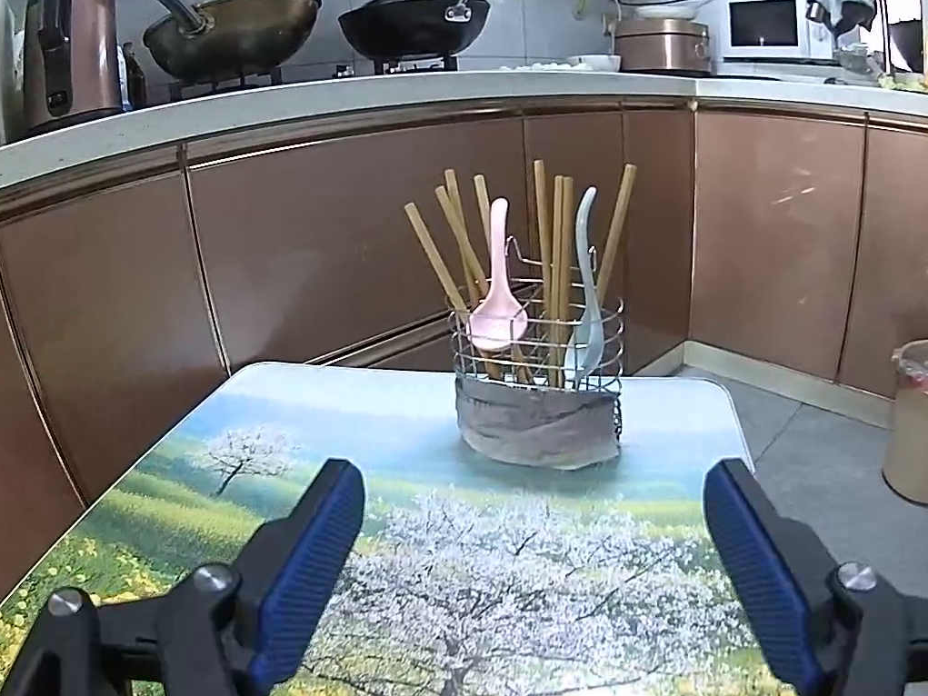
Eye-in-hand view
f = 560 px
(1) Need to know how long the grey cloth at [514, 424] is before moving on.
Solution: 0.133 metres.
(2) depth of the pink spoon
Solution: 0.441 metres.
